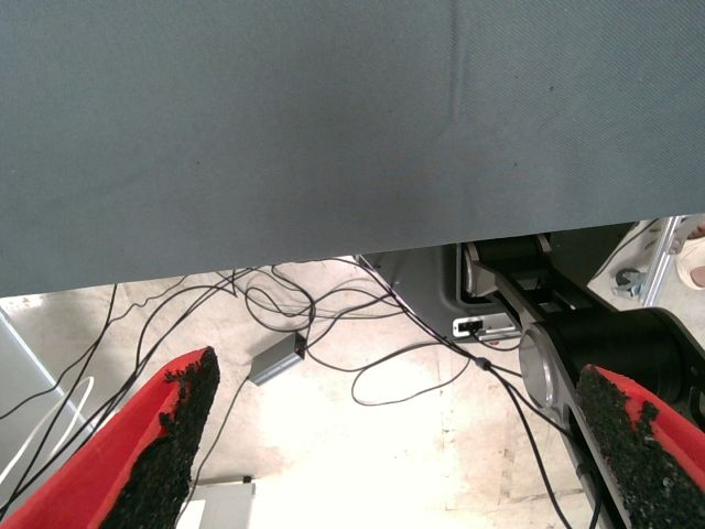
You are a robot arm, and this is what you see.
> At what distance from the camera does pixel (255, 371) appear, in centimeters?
Its depth is about 134.8 centimeters.
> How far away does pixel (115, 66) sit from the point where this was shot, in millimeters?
Close to 180 millimeters.
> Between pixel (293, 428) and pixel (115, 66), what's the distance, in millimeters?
Roughly 1577 millimeters in a straight line.
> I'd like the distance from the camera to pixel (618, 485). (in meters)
Maybe 0.083 meters.
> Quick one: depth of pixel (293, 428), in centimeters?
159.6 centimeters or so.
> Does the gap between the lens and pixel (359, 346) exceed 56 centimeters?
Yes
